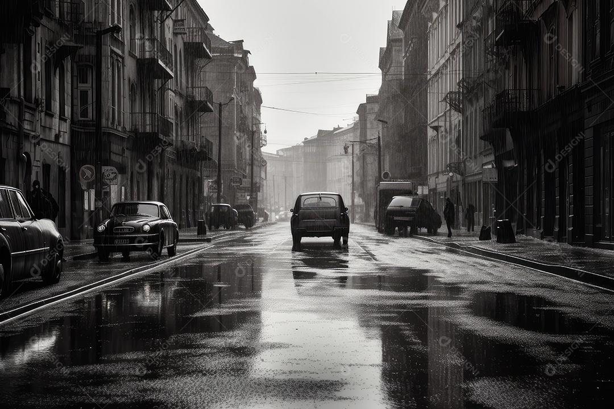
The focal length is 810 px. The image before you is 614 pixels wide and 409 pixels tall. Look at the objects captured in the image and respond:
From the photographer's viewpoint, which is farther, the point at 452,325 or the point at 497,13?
the point at 497,13

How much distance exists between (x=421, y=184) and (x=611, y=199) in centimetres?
5554

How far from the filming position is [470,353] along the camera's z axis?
7.44 meters

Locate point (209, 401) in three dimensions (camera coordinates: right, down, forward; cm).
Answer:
(-66, 134, 554)

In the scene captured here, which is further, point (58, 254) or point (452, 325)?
point (58, 254)

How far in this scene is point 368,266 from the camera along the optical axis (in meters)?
18.7

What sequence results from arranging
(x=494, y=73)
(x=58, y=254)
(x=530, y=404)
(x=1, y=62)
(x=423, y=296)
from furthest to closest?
(x=494, y=73) > (x=1, y=62) > (x=58, y=254) > (x=423, y=296) > (x=530, y=404)

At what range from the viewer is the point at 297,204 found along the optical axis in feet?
89.5

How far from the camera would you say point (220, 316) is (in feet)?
32.8

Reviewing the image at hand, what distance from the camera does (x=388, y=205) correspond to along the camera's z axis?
150 feet

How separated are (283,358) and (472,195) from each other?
44940 mm

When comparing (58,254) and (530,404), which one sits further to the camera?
(58,254)

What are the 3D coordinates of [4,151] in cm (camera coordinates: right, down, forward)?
(-924, -160, 2486)

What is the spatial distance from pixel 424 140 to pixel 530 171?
43608 mm

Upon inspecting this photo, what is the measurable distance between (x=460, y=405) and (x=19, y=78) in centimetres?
2427

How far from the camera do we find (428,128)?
7406 centimetres

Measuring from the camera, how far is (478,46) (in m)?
48.1

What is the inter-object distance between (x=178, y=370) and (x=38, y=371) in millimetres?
1149

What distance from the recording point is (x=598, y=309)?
35.1 ft

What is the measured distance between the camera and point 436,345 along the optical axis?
7883 millimetres

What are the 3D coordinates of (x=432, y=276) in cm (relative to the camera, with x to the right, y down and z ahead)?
(245, 141, 1594)

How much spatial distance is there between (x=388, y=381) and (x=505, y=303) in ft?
18.8

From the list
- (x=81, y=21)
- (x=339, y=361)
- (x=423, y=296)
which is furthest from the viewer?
(x=81, y=21)
